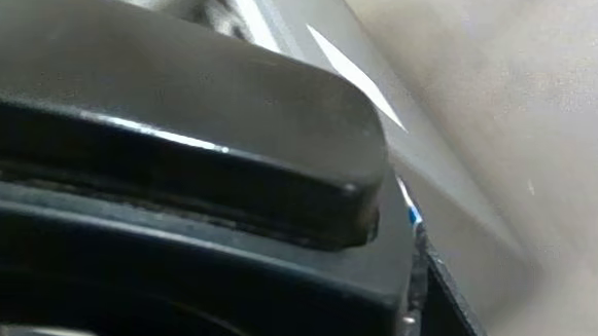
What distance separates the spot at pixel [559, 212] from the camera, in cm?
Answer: 58.2 centimeters
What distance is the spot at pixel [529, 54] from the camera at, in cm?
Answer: 64.0 centimeters
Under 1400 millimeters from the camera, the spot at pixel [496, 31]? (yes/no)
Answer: Yes
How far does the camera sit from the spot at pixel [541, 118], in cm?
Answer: 61.0 centimeters
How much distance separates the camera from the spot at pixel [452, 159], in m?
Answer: 0.609 meters
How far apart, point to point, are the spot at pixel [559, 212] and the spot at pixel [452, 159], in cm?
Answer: 9.9 centimeters
